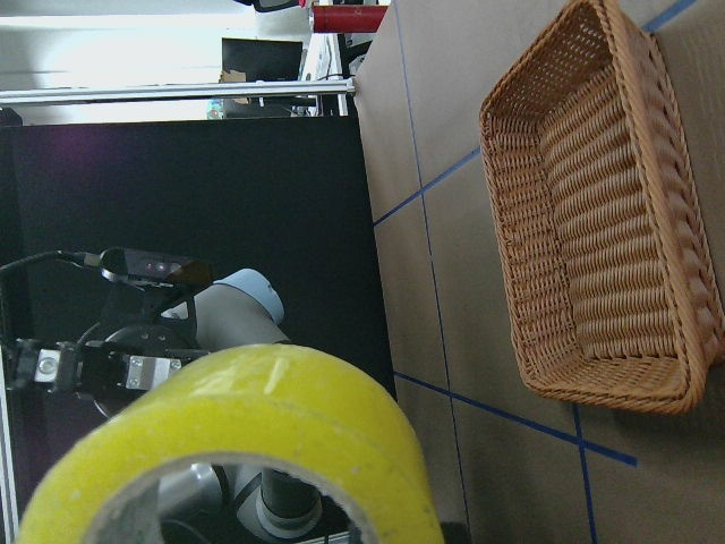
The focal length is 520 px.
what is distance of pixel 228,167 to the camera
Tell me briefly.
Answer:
Around 136.0 cm.
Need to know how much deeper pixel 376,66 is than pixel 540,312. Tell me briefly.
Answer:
Pixel 376,66 sits 64.3 cm further back.
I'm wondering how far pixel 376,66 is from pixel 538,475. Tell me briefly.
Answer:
Best guess: 94.3 cm.
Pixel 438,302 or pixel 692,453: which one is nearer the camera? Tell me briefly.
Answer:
Pixel 692,453 is closer.
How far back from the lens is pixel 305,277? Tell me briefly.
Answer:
Roughly 137.7 cm.
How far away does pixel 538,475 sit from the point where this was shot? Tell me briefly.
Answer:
Depth: 72.1 cm.
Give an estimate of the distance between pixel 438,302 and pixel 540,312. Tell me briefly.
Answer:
About 43.1 cm.
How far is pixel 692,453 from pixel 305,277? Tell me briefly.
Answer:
Just about 103.1 cm.
